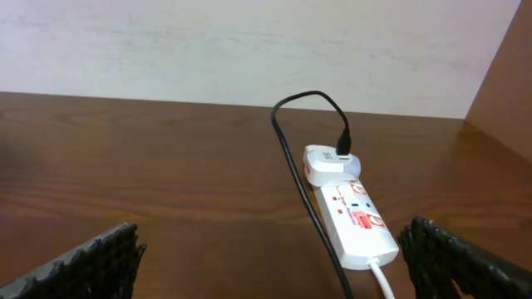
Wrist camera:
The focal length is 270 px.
Q: What's the real length of the white adapter at (361, 237), longest dimension? In cm, please. A rough figure will do. Just the number.
A: 16
